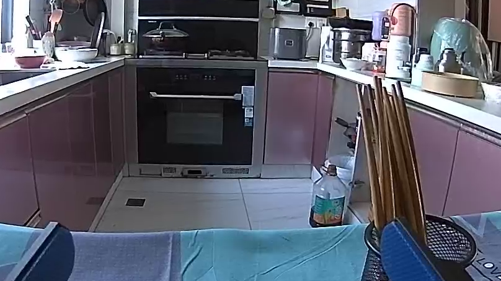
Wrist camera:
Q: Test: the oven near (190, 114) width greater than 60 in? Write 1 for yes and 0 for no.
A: 0
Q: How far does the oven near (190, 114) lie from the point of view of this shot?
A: ~242.6 cm.
